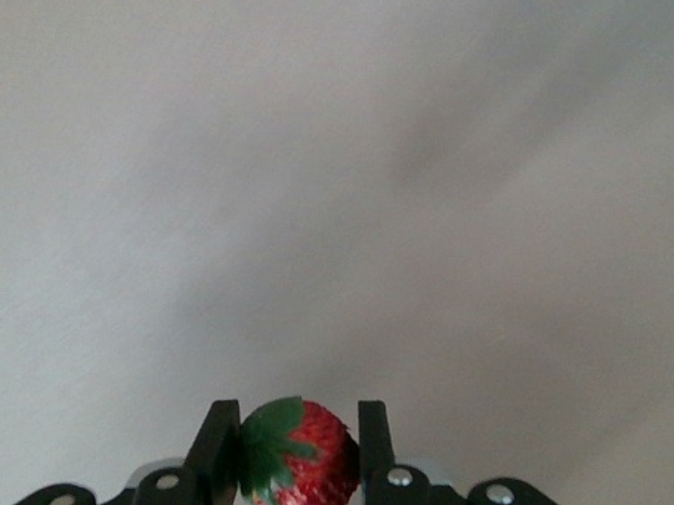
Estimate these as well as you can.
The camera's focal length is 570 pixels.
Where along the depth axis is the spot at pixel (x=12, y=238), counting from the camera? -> approx. 26.8 cm
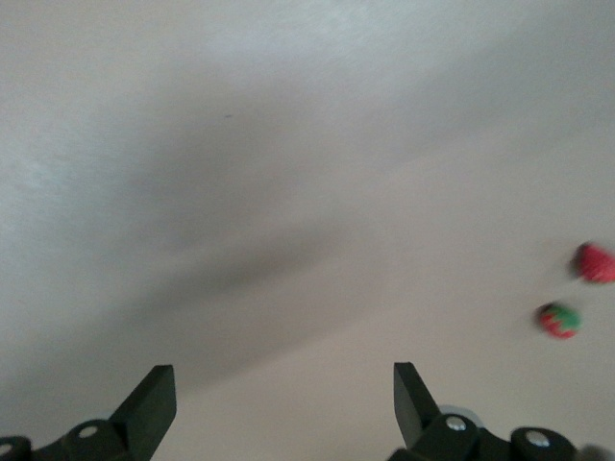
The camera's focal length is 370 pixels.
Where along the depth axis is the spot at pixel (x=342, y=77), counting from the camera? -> approx. 26.5 cm
